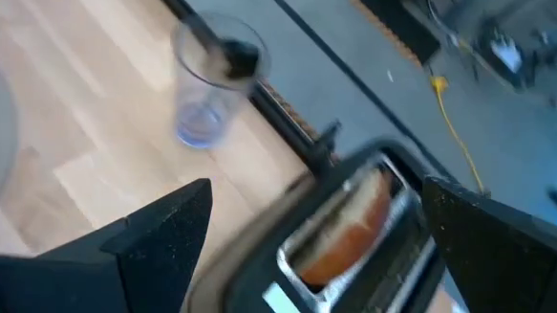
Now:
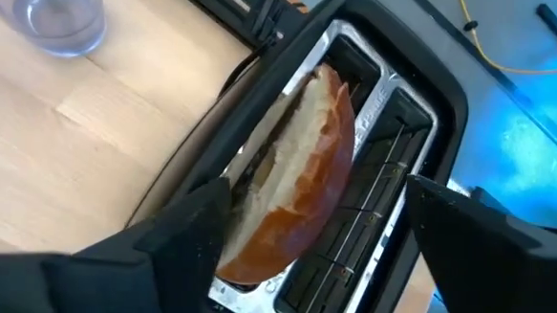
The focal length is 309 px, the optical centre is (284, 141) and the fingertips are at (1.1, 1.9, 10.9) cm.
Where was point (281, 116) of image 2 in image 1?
[341, 199]
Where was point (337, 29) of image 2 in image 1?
[379, 156]
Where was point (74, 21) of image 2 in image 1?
[207, 127]
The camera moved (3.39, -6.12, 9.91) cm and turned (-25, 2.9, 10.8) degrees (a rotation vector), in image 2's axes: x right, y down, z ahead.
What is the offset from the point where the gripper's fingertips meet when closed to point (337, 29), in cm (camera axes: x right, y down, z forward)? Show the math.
Match in image 1: (379, 156)
Lens distortion: small
Without the rotation = (379, 156) rotated by (25, -2.9, -10.8) degrees = (358, -2)
Disparity in y = -2 - 29 = -31 px
Pixels from centre = -2 - 141 = -143 px
Depth = (focal length × move down - pixels from centre × move ahead) / disparity = (309 × (-6.12) - (-143) × 9.91) / (-31) = (-1891.08 - (-1417.13)) / (-31) = -473.95 / (-31) = 15.3 cm
Right of the camera = (x - centre x) × depth / focal length = (337 - 284) × 15.3 / 309 = 2.6 cm
Down from the camera = (y - centre y) × depth / focal length = (29 - 141) × 15.3 / 309 = -5.5 cm
From the fingertips = (right, down, depth) - fingertips = (2.6, -5.5, 15.3) - (1.1, 1.9, 10.9) = (1.5, -7.4, 4.4) cm
Between the fingers? no
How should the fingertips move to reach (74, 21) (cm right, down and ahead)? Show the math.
Match in image 1: (207, 127)
Lens distortion: small
Without the rotation = (207, 127) rotated by (25, -2.9, -10.8) degrees = (165, -1)
Disparity in x = 165 - 74 = 91 px
Pixels from centre = 165 - 284 = -119 px
Depth = (focal length × move right - pixels from centre × move ahead) / disparity = (309 × 3.39 - (-119) × 9.91) / 91 = (1047.51 - (-1179.29)) / 91 = 2226.8 / 91 = 24.5 cm
Right of the camera ≈ -17.0 cm
Down from the camera ≈ -9.6 cm
From the fingertips = (right, down, depth) - fingertips = (-17.0, -9.6, 24.5) - (1.1, 1.9, 10.9) = (-18.1, -11.5, 13.6) cm
Between the fingers? no
